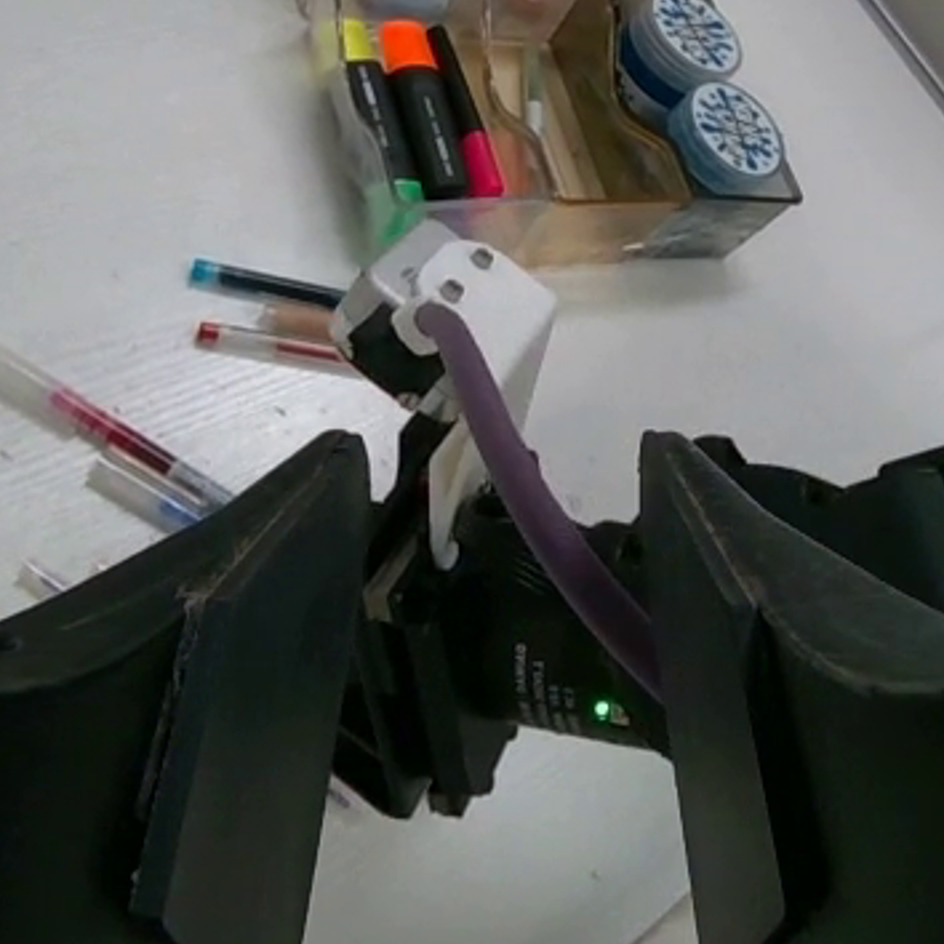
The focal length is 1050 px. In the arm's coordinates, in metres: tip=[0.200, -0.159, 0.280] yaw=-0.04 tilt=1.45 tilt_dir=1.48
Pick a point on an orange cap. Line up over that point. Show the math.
Orange cap: pixel (406, 41)
Going straight down, the gripper lands at: (202, 758)
Offset right in the picture ≈ 0.040 m
Offset up in the picture ≈ 0.340 m
Picture right, in the arm's axes = (cos(yaw), sin(yaw)) = (cos(-0.04), sin(-0.04)) = (0.999, -0.040)
Picture up, in the arm's axes = (-sin(yaw), cos(yaw)) = (0.040, 0.999)
Move = offset right * picture right + offset up * picture up = 0.040 * (0.999, -0.040) + 0.340 * (0.040, 0.999) = (0.054, 0.338) m
New position = tip + move = (0.200, -0.159) + (0.054, 0.338) = (0.254, 0.179) m
Distance to move = sqrt(0.054^2 + 0.338^2) = 0.342 m
Already lined up (within 0.02 m)? 0.342 >= 0.02, so no
